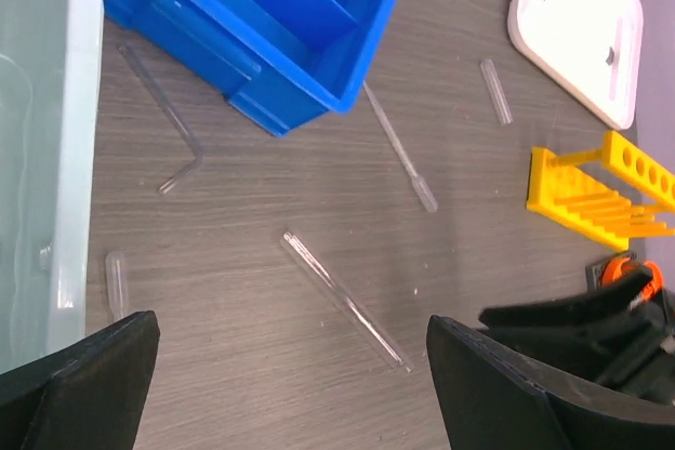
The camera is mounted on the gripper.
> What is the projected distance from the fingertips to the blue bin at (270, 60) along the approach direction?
around 0.194 metres
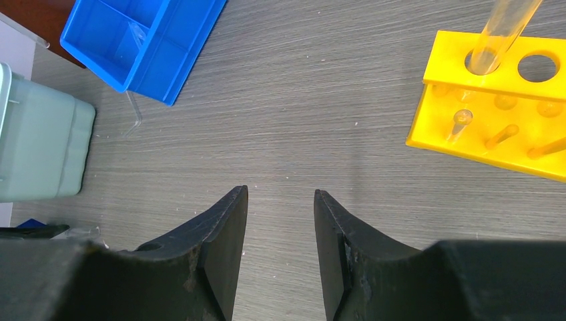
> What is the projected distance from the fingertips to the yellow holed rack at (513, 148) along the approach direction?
around 0.087 metres
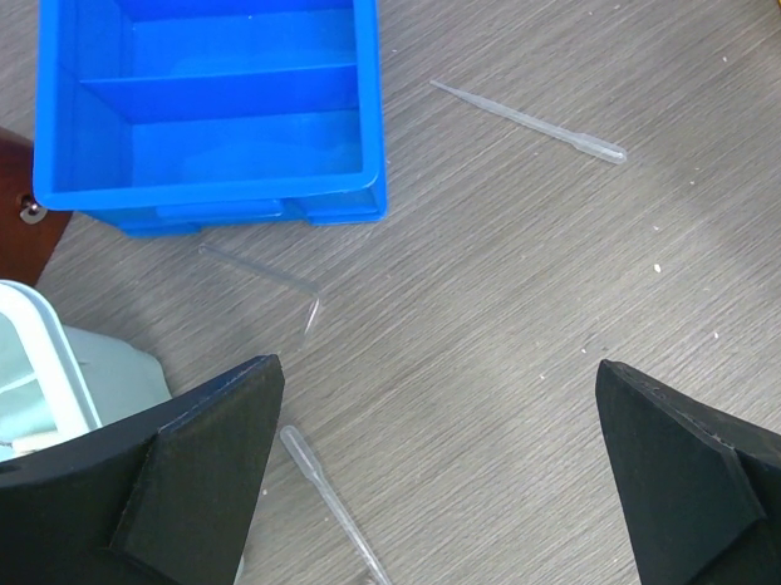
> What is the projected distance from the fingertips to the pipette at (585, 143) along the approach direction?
around 0.262 metres
